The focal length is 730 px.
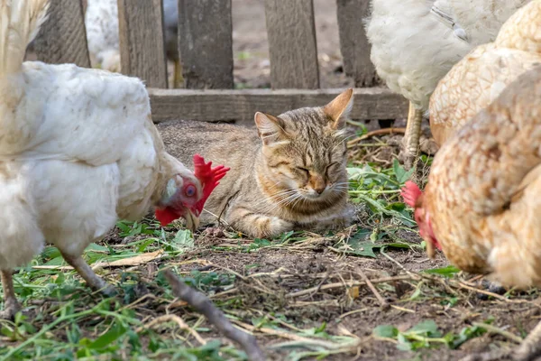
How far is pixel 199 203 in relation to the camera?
3.78m

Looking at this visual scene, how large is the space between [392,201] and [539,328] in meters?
2.25

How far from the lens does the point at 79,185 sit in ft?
9.71

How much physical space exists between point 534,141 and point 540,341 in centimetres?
72

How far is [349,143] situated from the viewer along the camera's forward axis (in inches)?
229

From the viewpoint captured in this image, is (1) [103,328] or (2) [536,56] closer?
(1) [103,328]

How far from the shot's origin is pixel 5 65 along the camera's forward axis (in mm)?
2785

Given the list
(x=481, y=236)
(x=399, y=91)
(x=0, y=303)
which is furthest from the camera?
(x=399, y=91)

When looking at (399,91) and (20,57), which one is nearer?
(20,57)

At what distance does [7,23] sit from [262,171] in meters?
2.08

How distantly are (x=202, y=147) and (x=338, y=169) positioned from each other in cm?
108

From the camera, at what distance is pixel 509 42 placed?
3.98 m

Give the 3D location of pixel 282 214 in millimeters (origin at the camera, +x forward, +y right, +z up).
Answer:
(4508, 75, -208)

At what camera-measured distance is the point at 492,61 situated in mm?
3885

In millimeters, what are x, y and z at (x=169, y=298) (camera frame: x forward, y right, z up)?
(3254, -450, -522)

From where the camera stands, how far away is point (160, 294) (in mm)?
3318

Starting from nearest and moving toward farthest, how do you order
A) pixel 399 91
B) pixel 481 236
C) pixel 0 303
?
pixel 481 236
pixel 0 303
pixel 399 91

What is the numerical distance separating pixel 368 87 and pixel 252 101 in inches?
37.5

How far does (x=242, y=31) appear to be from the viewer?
411 inches

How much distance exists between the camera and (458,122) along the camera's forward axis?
391cm

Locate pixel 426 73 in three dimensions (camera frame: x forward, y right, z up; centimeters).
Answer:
(477, 102, 70)

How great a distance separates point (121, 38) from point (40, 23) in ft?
8.68
